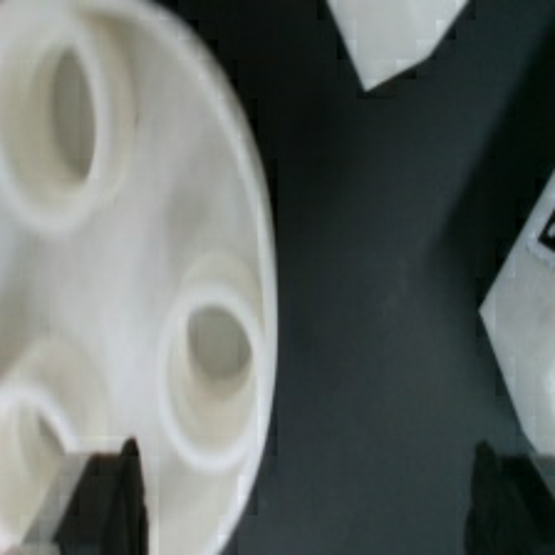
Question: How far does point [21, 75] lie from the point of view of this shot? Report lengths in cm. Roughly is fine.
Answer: 11 centimetres

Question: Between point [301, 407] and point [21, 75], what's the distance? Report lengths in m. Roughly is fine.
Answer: 0.11 metres

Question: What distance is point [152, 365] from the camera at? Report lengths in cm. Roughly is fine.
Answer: 14 centimetres

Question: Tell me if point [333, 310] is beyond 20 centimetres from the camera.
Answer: No

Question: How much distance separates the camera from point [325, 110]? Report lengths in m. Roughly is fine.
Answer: 0.13 metres

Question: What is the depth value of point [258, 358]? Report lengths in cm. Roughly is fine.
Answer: 11 centimetres

